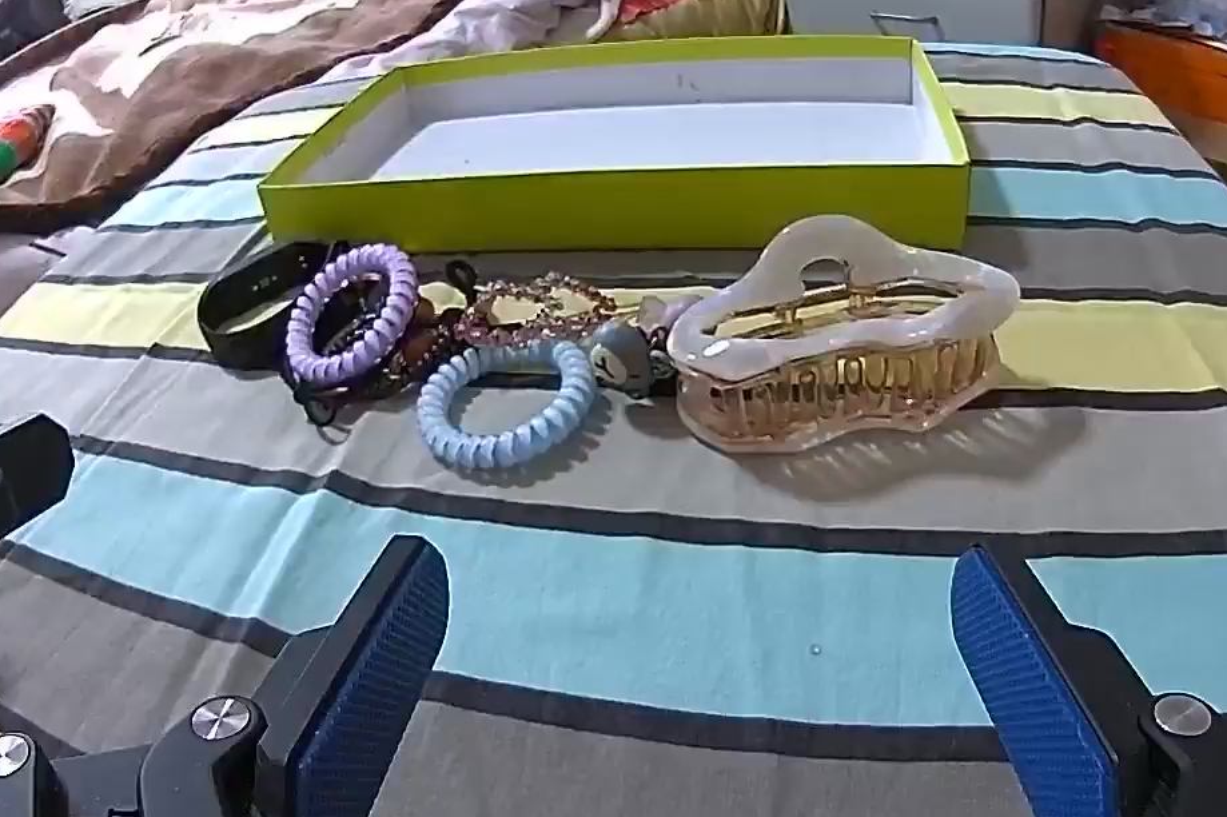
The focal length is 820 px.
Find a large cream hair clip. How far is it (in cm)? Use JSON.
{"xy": [777, 361], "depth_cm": 19.3}
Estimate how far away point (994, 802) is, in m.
0.13
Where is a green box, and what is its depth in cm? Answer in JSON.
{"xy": [658, 143], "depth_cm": 36.8}
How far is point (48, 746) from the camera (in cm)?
13.8
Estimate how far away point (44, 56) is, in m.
1.36
